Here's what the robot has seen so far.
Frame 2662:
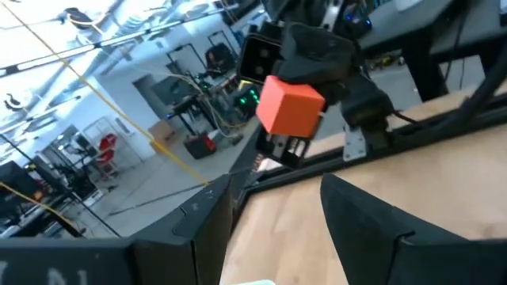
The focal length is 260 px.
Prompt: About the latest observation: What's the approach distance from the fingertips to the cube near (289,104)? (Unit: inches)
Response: 2

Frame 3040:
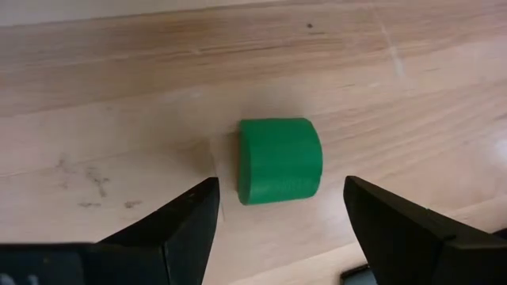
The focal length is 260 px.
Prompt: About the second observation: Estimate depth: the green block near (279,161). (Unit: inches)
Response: 4

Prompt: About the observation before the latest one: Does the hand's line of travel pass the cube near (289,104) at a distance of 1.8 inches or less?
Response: yes

